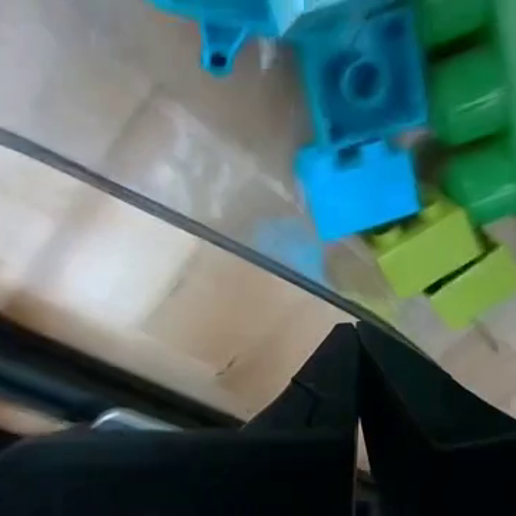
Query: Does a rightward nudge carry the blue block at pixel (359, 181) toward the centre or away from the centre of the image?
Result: away from the centre
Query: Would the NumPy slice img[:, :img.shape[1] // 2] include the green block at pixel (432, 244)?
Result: no
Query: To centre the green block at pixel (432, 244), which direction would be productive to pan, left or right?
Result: right
